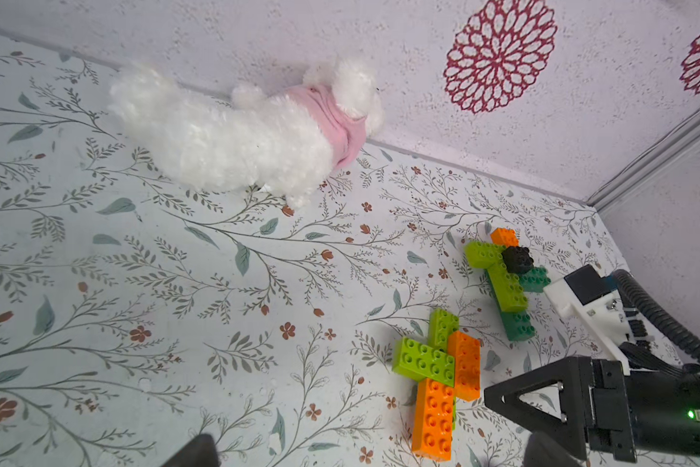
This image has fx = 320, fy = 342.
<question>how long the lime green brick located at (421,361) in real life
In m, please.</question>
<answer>It measures roughly 0.07 meters.</answer>
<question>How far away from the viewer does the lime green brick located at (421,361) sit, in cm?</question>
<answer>Close to 33 centimeters.</answer>
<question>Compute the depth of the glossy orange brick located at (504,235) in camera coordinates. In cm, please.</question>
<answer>Somewhere near 50 centimeters.</answer>
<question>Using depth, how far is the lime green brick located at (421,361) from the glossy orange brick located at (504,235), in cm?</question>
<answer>Around 27 centimeters.</answer>
